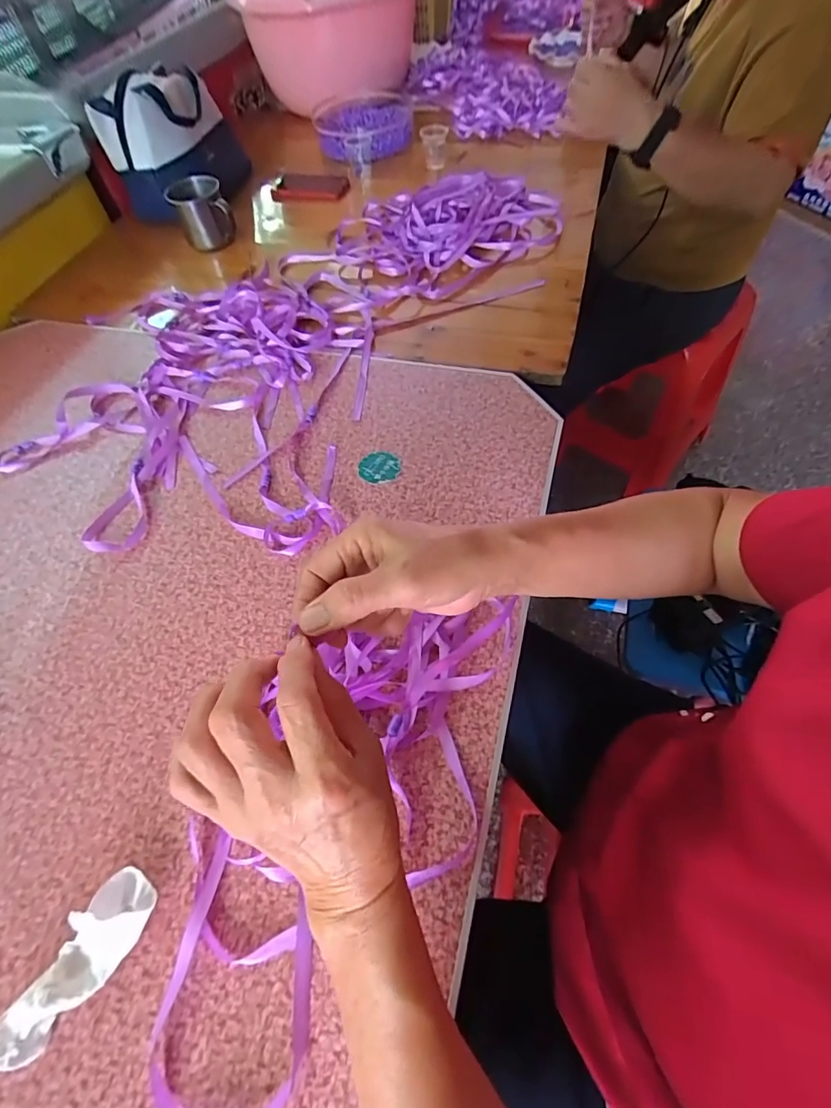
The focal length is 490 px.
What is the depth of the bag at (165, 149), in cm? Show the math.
Edges: (157, 66), (225, 200)
Real size ≈ 26.3 cm
Apparent size = √((225 − 157)² + (200 − 66)²) = 150 px
Depth = focal length × real size / apparent size = 490 × 26.3 / 150 = 85.9 cm
